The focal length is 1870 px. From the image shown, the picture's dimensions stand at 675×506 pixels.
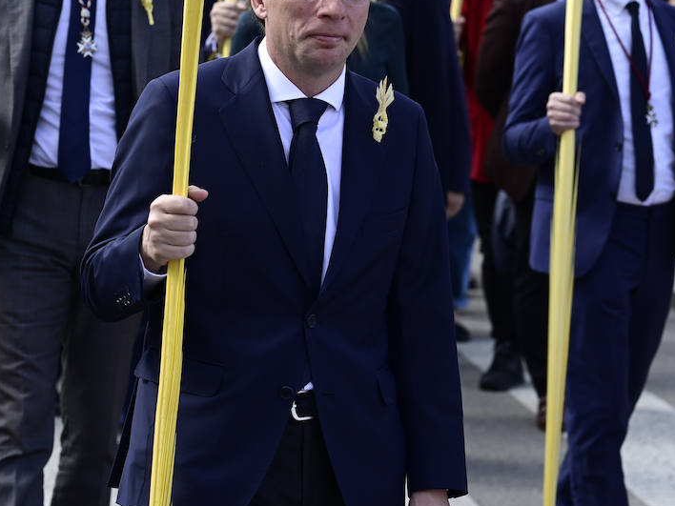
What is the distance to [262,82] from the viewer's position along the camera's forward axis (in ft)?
11.8

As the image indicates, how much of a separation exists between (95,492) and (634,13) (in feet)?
7.71

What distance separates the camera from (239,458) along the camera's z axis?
3.47 meters

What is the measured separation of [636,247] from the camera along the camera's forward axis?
602 cm

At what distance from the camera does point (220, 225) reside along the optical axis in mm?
3492

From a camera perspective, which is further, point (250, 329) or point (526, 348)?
point (526, 348)

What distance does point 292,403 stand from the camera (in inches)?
138

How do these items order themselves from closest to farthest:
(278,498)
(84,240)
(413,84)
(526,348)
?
(278,498) → (84,240) → (413,84) → (526,348)

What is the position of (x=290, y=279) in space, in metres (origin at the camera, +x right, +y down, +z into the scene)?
(-0.09, 0.05, 3.50)

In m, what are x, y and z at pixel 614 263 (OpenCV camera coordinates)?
(0.89, 0.03, 6.00)

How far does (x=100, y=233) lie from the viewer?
359 centimetres

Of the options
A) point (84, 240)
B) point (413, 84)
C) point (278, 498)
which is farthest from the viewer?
point (413, 84)

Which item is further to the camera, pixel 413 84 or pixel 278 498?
pixel 413 84

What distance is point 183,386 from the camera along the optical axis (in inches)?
139

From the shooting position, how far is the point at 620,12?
614 cm

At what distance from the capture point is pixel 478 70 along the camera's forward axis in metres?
8.22

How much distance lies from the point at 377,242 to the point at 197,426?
1.60 feet

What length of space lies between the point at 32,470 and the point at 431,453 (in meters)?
1.90

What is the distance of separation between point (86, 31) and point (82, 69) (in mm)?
110

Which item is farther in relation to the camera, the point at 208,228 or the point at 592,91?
the point at 592,91

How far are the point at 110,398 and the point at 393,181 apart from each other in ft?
6.46

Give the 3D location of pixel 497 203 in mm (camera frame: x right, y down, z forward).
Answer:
(800, -249, 9377)

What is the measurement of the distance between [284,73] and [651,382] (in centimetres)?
589
